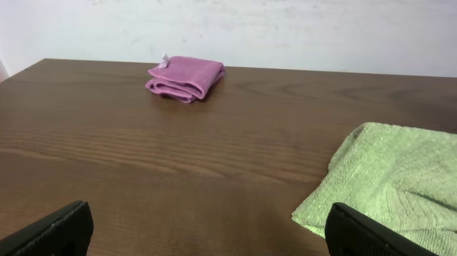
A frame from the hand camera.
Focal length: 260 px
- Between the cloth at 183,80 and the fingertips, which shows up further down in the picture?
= the fingertips
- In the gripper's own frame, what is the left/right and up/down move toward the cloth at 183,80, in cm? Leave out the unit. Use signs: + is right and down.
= [-4.3, 5.7]
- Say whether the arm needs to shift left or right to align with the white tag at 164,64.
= left
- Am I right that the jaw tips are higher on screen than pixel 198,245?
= yes
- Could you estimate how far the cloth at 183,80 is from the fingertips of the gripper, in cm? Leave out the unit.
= 37.8
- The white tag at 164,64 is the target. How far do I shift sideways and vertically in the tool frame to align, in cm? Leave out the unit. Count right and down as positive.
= [-8.6, 4.2]
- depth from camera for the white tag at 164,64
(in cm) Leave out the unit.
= 50.0
